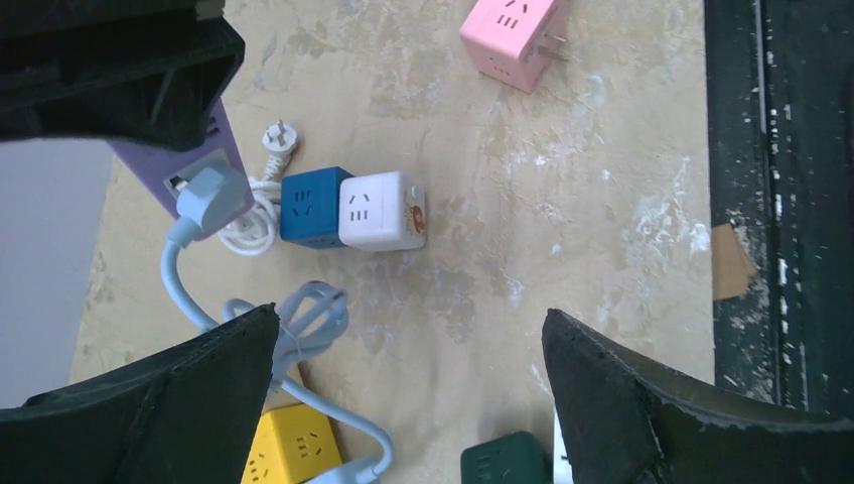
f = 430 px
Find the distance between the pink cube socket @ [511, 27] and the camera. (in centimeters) Somewhere near 32.9 centimetres.
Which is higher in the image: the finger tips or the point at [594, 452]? In the image, the finger tips appear higher than the point at [594, 452].
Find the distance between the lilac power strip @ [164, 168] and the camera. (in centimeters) Somewhere near 20.6 centimetres.
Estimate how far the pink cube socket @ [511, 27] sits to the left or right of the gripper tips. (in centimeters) About 6.8 centimetres to the right, I think.
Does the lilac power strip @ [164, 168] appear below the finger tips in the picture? No.
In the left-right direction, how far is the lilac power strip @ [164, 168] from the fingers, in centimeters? That's 12.1 centimetres to the left.
